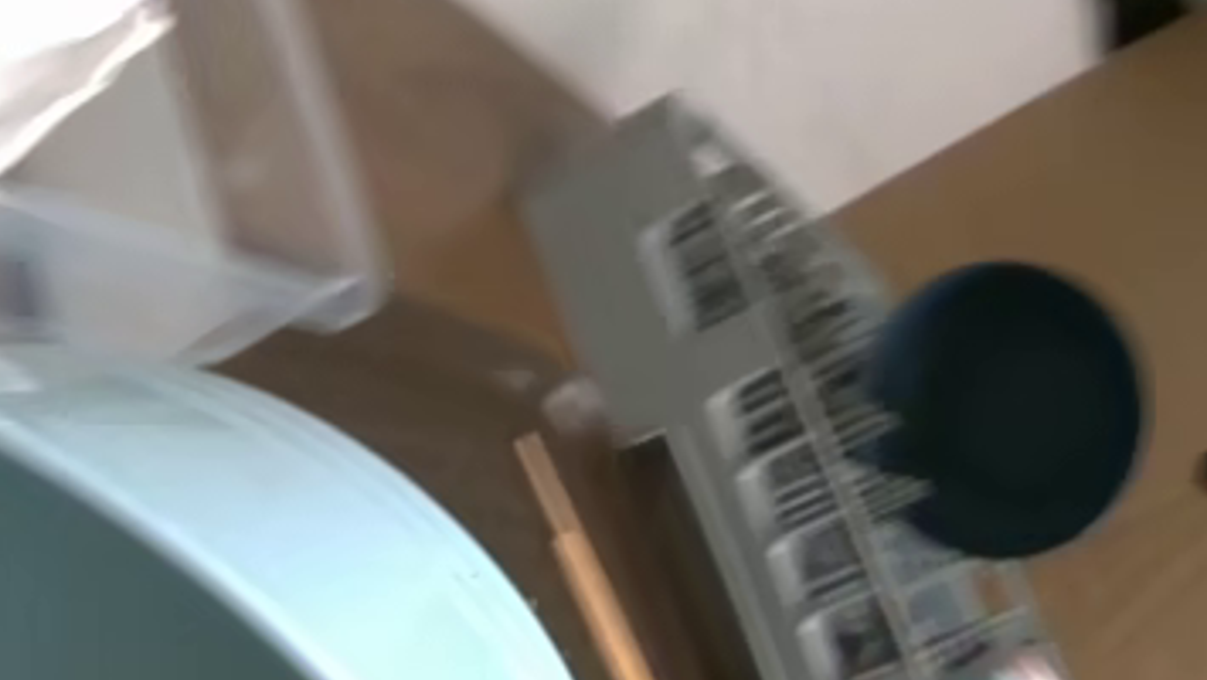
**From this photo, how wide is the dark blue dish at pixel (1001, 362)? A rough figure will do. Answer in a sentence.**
To fit around the dark blue dish at pixel (1001, 362), the fingers should spread 0.16 m.

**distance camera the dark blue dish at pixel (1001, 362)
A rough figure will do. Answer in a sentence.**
Looking through the camera, the dark blue dish at pixel (1001, 362) is about 0.76 m away.

